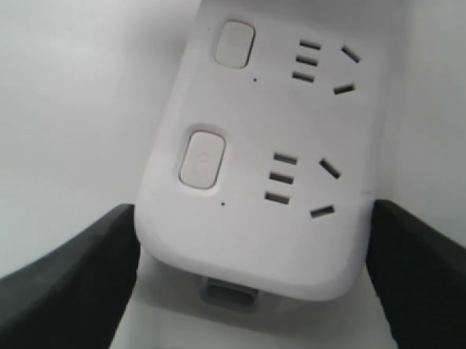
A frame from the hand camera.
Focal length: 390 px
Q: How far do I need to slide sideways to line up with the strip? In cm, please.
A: right by 0.1 centimeters
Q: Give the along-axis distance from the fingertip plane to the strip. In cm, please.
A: 0.8 centimeters
